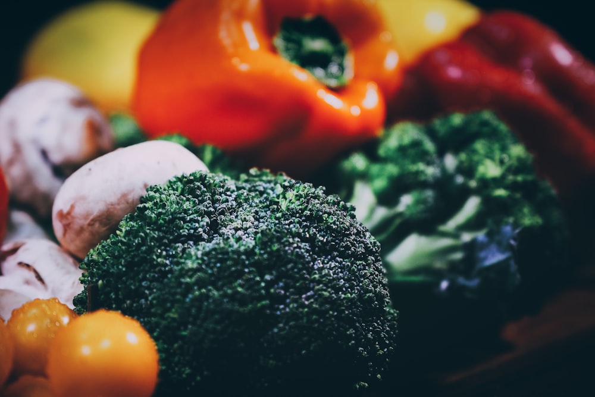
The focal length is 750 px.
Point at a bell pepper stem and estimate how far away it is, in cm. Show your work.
Location: (315, 49)
Edges: (281, 22), (350, 77)
Apparent size = sqrt((350 - 281)**2 + (77 - 22)**2) = 88 px
Physical size ~ 3.8 cm
Depth = focal length * physical size / apparent size = 750 * 3.8 / 88 = 32.4 cm
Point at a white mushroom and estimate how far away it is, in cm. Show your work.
Location: (113, 190)
Edges: (54, 232), (180, 145)
Apparent size = sqrt((180 - 54)**2 + (232 - 145)**2) = 153 px
Physical size ~ 4.9 cm
Depth = focal length * physical size / apparent size = 750 * 4.9 / 153 = 24.0 cm
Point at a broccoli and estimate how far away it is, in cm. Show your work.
Location: (455, 223)
Edges: (391, 127), (517, 314)
Apparent size = sqrt((517 - 391)**2 + (314 - 127)**2) = 225 px
Physical size ~ 8.9 cm
Depth = focal length * physical size / apparent size = 750 * 8.9 / 225 = 29.7 cm
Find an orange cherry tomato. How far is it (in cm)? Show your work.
Location: (36, 333)
Edges: (18, 375), (52, 297)
Apparent size = sqrt((52 - 18)**2 + (375 - 297)**2) = 85 px
Physical size ~ 2.4 cm
Depth = focal length * physical size / apparent size = 750 * 2.4 / 85 = 21.2 cm
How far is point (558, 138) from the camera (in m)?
0.36
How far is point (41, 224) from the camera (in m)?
0.29
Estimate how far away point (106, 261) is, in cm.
22.8
